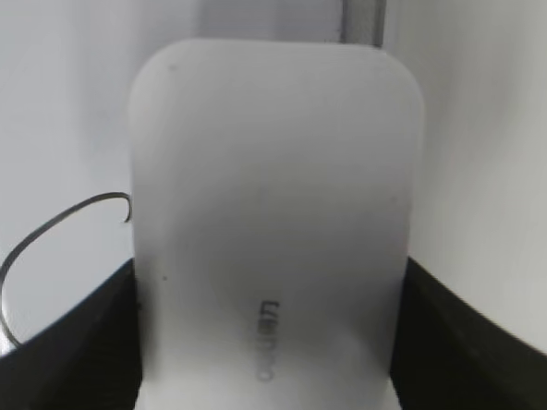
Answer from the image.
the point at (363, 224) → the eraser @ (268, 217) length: 2.2cm
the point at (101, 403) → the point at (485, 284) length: 14.8cm
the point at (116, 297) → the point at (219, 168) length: 3.4cm
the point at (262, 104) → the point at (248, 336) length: 5.6cm
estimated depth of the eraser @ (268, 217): 10.3cm
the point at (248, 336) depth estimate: 11.1cm
